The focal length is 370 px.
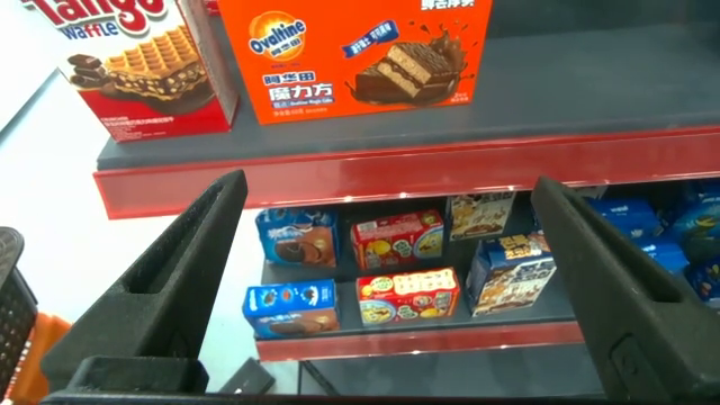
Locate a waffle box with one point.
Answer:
(141, 56)

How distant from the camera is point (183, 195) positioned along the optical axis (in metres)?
0.27

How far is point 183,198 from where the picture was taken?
10.75 inches

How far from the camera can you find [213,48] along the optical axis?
0.25 metres

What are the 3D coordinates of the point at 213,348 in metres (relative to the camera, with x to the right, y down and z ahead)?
(-0.401, 0.385, 1.003)

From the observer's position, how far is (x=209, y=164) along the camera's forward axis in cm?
26.3

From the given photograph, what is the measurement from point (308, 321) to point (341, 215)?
0.19 m

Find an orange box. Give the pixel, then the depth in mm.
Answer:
(349, 56), 245 mm

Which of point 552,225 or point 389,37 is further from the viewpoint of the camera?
point 389,37

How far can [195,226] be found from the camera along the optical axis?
0.334 feet

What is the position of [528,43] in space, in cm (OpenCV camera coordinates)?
(15.7, -15.3, 34.0)

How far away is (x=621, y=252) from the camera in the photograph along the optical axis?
3.67 inches

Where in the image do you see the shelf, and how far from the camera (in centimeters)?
(405, 168), 26.6 centimeters

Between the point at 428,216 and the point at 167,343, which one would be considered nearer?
the point at 167,343

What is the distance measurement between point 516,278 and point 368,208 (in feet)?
0.83

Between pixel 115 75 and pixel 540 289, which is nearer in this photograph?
pixel 115 75

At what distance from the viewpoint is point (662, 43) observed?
0.33 m

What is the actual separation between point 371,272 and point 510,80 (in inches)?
15.71

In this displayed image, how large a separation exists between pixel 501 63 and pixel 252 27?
211 mm

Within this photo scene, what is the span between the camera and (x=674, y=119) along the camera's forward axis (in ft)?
0.86
